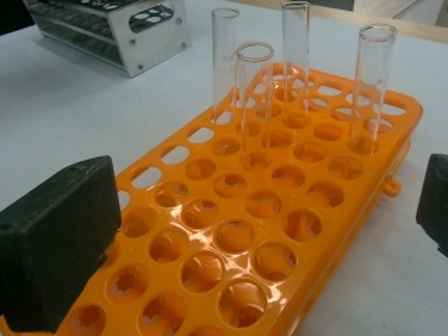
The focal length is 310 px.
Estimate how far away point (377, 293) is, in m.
0.17
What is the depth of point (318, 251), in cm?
13.2
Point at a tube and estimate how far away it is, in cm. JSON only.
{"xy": [378, 32], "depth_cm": 13.0}
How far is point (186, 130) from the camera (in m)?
0.20
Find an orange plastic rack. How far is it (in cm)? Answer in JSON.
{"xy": [234, 237], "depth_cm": 14.6}
